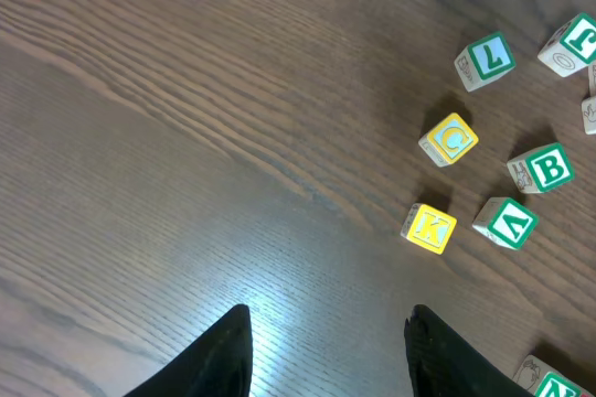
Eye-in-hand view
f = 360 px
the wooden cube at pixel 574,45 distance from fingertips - 0.300 meters
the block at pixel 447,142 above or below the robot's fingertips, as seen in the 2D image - above
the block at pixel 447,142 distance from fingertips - 0.216 meters
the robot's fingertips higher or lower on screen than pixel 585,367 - higher
